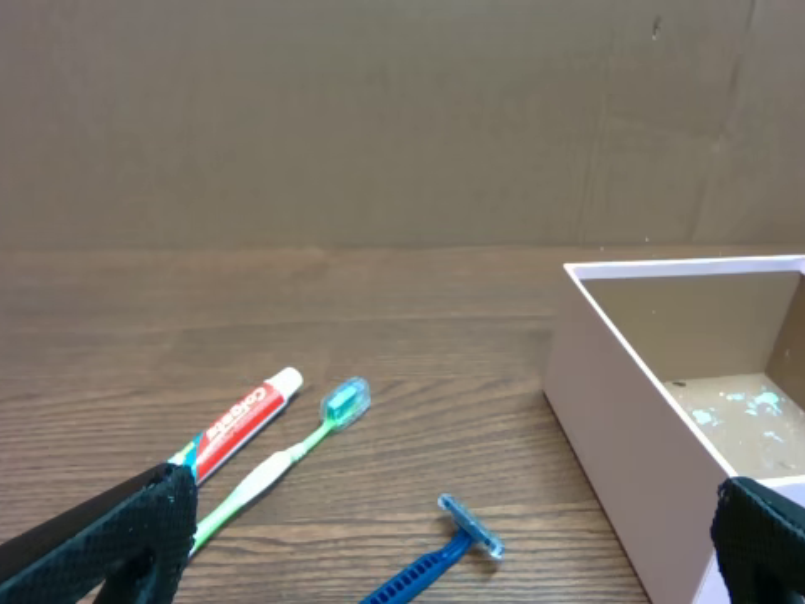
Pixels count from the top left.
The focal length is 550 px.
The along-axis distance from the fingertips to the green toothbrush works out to 216 millimeters.
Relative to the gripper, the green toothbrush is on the left.
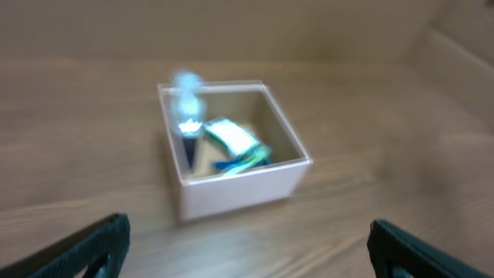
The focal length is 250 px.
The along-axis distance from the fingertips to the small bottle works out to 253 millimeters.
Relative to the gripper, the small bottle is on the left.
